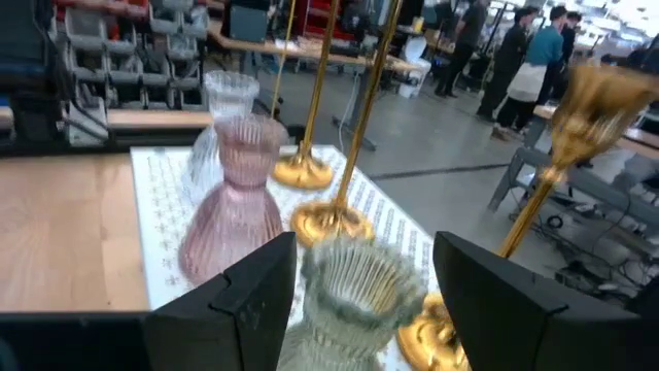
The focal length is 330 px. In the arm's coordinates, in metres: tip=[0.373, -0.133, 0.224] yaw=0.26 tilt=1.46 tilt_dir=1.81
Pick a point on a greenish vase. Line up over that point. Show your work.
Greenish vase: at (354, 294)
Where the gripper would land: (358, 258)
Gap right in the image ≈ 0.001 m
Gap up in the image ≈ -0.005 m
Image right, in the arm's axes = (cos(yaw), sin(yaw)) = (cos(0.26), sin(0.26)) = (0.966, 0.257)
Image up, in the arm's axes = (-sin(yaw), cos(yaw)) = (-0.257, 0.966)
Move = gap right × image right + gap up × image up = 0.001 × (0.966, 0.257) + (-0.005) × (-0.257, 0.966) = (0.002, -0.005) m
New position = tip + move = (0.373, -0.133) + (0.002, -0.005) = (0.375, -0.138) m
Length of the move = √(0.002² + (-0.005)²) = 0.005 m
Lined up already (within 0.02 m)? 0.005 < 0.02, so yes
